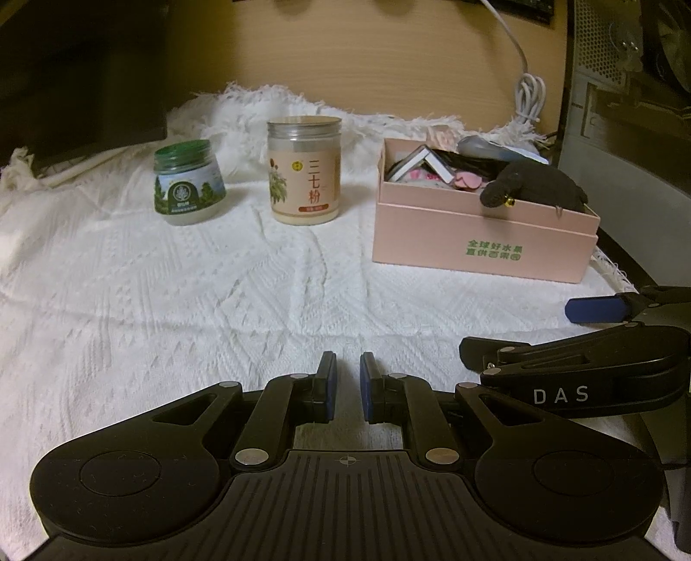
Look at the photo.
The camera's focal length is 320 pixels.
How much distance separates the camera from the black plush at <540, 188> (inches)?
8.6
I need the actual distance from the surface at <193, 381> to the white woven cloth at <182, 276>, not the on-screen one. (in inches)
4.4
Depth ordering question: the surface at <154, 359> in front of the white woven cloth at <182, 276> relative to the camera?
Yes.
